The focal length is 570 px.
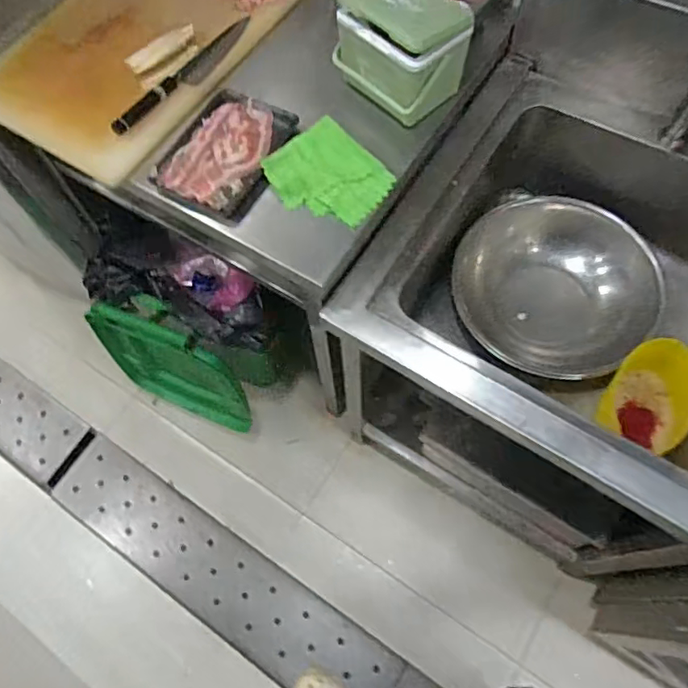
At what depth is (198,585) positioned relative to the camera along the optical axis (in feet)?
4.61

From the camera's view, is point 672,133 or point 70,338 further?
point 70,338

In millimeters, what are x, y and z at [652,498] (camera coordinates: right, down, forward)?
(387, 192, 744)

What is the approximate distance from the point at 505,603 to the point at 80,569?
103.2 cm

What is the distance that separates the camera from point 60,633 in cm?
136.8

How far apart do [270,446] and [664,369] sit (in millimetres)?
939

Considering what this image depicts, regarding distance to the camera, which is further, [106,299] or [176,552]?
[176,552]

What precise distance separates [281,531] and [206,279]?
2.305 feet

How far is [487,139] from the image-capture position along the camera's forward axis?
3.385 ft

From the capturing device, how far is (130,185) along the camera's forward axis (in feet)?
3.02

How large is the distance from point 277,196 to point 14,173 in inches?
27.45

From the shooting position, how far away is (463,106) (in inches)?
41.21

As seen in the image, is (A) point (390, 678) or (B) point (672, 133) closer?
(B) point (672, 133)

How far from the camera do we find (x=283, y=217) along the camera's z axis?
2.853 feet

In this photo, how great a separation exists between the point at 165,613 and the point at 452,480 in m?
0.76

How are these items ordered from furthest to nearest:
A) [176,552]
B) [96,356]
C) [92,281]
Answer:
[96,356] → [176,552] → [92,281]

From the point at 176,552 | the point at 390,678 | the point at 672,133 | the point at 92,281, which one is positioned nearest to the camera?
the point at 672,133

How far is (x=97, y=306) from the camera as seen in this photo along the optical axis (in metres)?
1.17

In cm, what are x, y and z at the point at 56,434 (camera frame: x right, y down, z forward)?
(-79.9, 25.0, 156.4)

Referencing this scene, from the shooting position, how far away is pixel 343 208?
84.6 centimetres

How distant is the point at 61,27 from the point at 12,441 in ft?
3.51

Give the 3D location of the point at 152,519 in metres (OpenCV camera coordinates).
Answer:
(-0.493, 0.451, 1.470)

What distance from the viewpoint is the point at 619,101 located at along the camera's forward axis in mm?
1036
